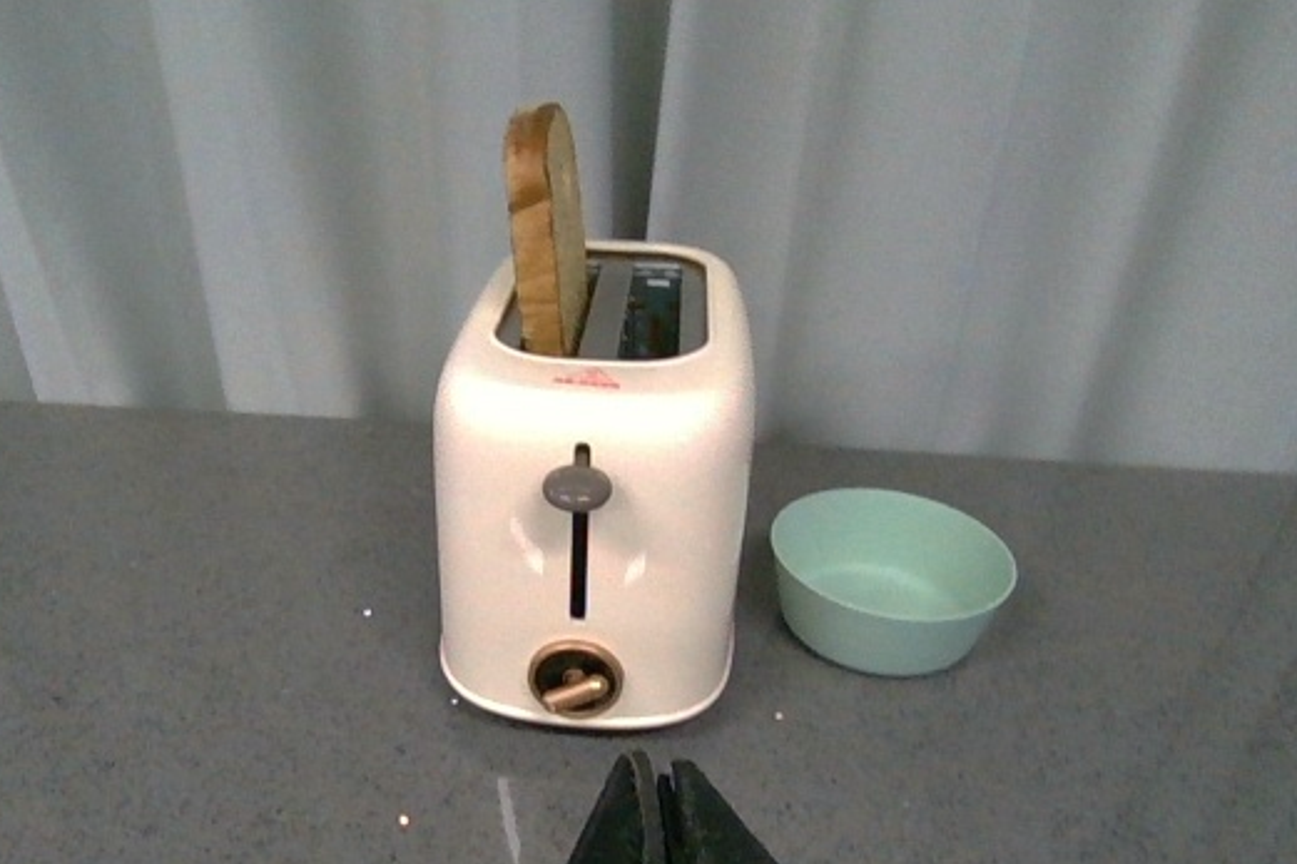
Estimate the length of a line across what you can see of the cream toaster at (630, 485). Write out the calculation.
Actual size ≈ 11.9 cm
Edge pixels: (436, 485), (745, 485)
Size in pixels = 745 - 436 = 309 px
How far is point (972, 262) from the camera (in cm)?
61.2
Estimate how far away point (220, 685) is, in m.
0.47
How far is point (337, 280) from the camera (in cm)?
67.1
